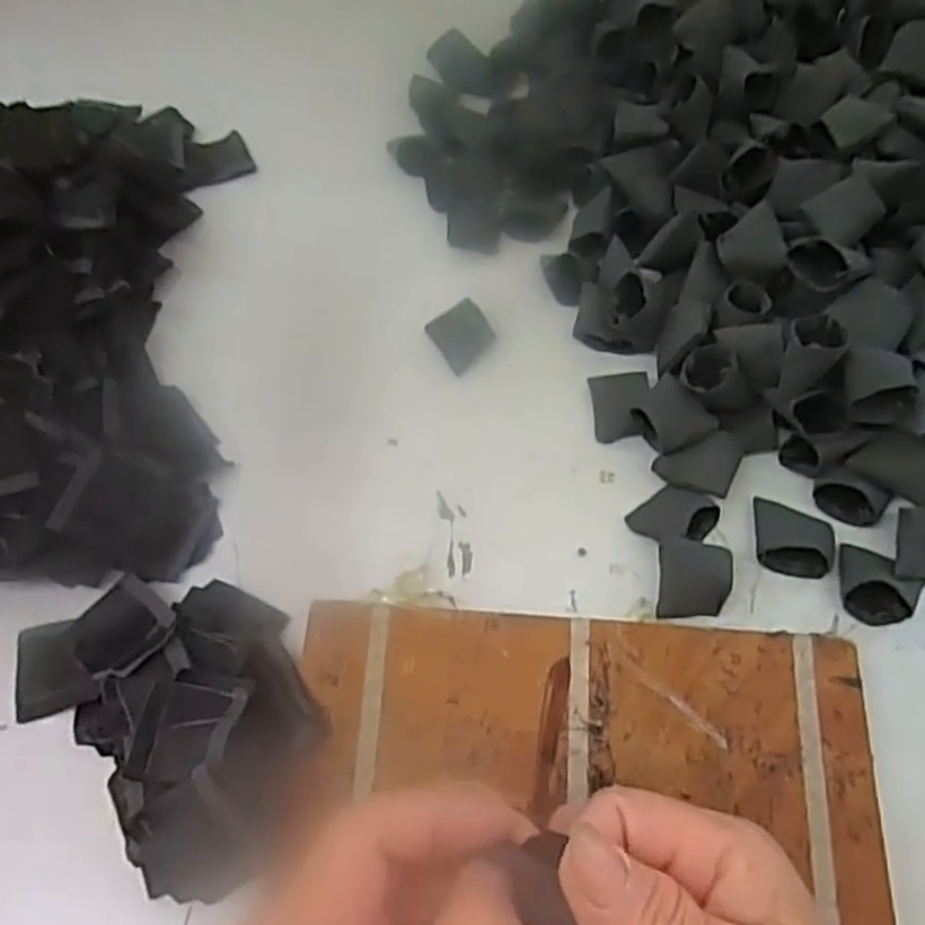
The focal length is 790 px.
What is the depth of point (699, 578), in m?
0.395
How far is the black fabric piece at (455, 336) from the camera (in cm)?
49.2
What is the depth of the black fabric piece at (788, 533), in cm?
41.4
